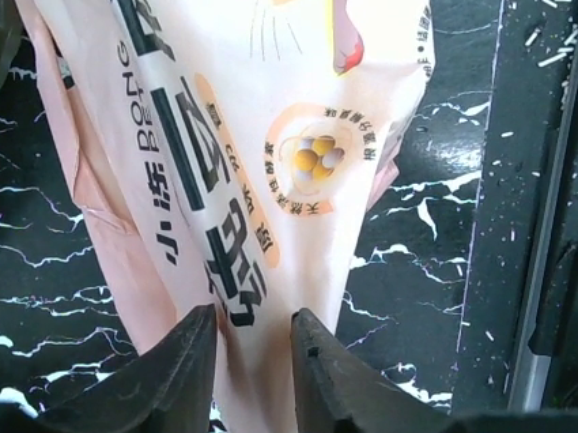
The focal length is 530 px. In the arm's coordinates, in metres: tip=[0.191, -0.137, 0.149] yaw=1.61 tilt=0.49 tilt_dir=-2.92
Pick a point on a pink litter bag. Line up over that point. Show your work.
Pink litter bag: pixel (249, 56)
Where the gripper would land: (252, 320)
Offset right in the picture ~ -0.005 m
Offset up in the picture ~ 0.069 m
Picture right, in the arm's axes = (cos(yaw), sin(yaw)) = (cos(1.61), sin(1.61)) = (-0.039, 0.999)
Picture up, in the arm's axes = (-sin(yaw), cos(yaw)) = (-0.999, -0.039)
Move = offset right * picture right + offset up * picture up = -0.005 * (-0.039, 0.999) + 0.069 * (-0.999, -0.039) = (-0.069, -0.008) m
New position = tip + move = (0.191, -0.137) + (-0.069, -0.008) = (0.122, -0.145) m
Length of the move = sqrt((-0.069)**2 + (-0.008)**2) = 0.069 m
Lined up before moving (within 0.02 m)? 0.069 >= 0.02, so no
